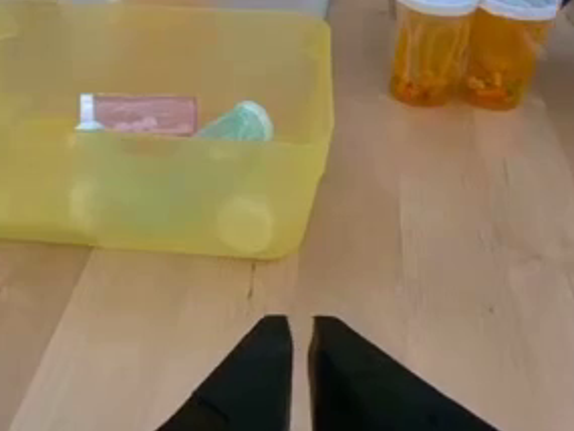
Input: Say whether the surface at (x=556, y=27) sits closer to the lens than the surface at (x=97, y=369) does.
A. Yes B. No
Output: B
Input: Say whether the surface at (x=490, y=1) sits closer to the lens than the surface at (x=33, y=204) does.
A. Yes B. No
Output: B
Input: Say whether the surface at (x=101, y=125) sits closer to the lens than the surface at (x=37, y=194) does.
A. No B. Yes
Output: A
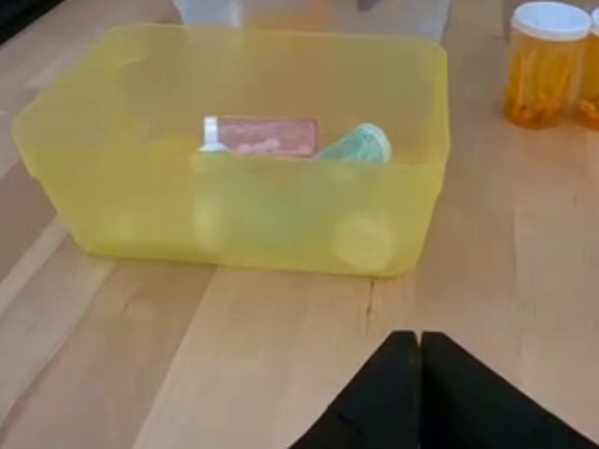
Input: Say whether the surface at (x=527, y=243) sits closer to the lens than the surface at (x=317, y=367) does.
A. No B. Yes
Output: A
Input: Say whether the surface at (x=471, y=196) sits closer to the lens than the surface at (x=582, y=346) does.
A. No B. Yes
Output: A
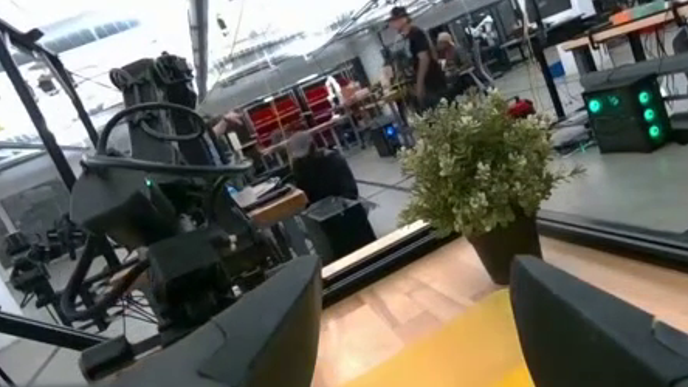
Input: Say whether the surface at (x=578, y=205) sits closer to the lens than the surface at (x=240, y=11) does.
A. No B. Yes
Output: B
Input: Say whether the surface at (x=567, y=16) sits closer to the lens than the surface at (x=165, y=214) does.
A. No B. Yes
Output: A
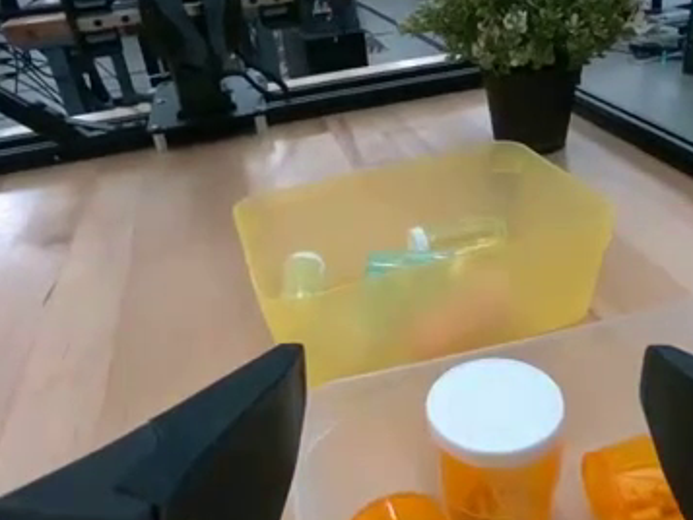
Input: Say whether the surface at (x=626, y=299) sits closer to the lens than the surface at (x=286, y=326) does.
A. No B. Yes
Output: A
Input: Say whether the surface at (x=501, y=342) sits closer to the lens than the surface at (x=429, y=97) does.
A. No B. Yes
Output: B
